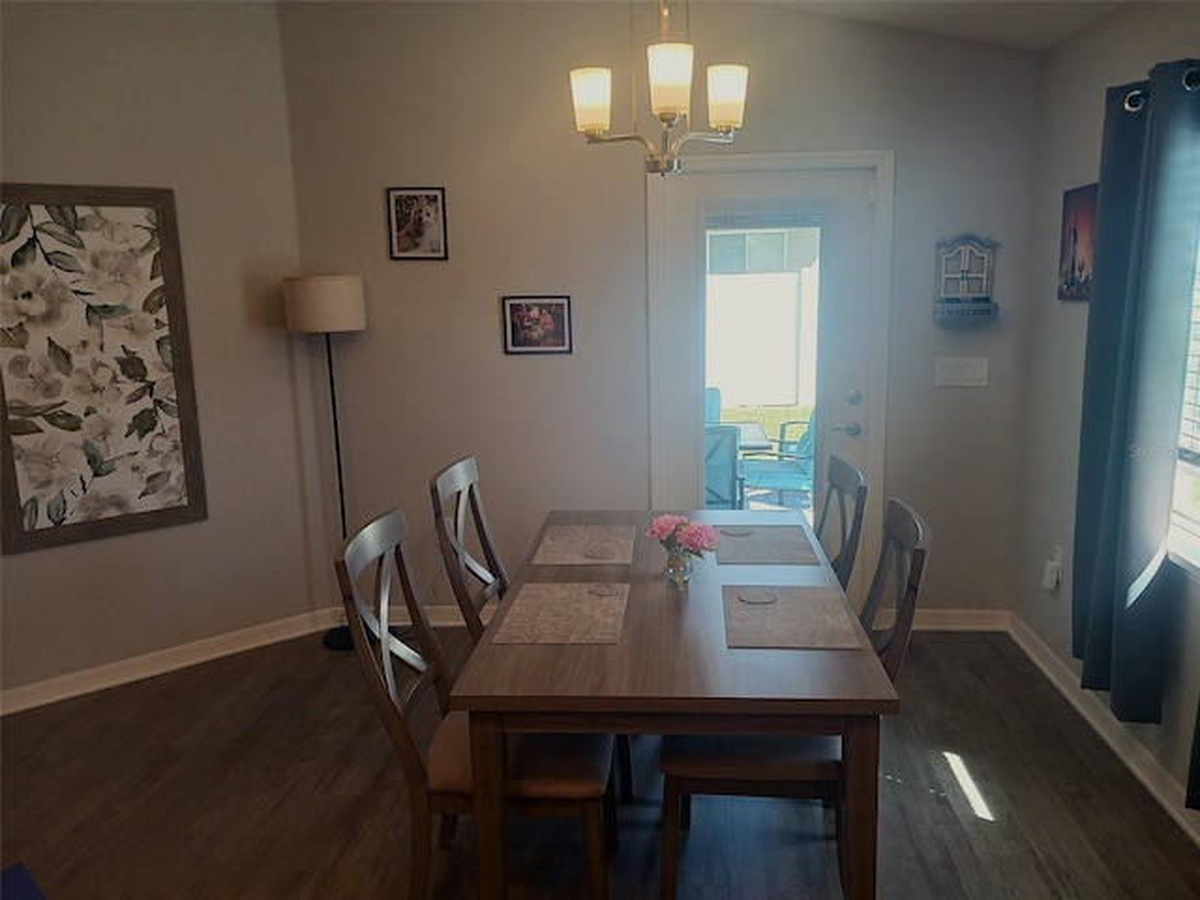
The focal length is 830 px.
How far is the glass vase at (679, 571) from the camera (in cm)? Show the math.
Endpoints: (680, 550), (680, 588)
Physical size ≈ 10.1 cm
Size in the image = 588 - 550 = 38 px
Distance = focal length × physical size / size in the image = 830 × 10.1 / 38 = 220.6 cm
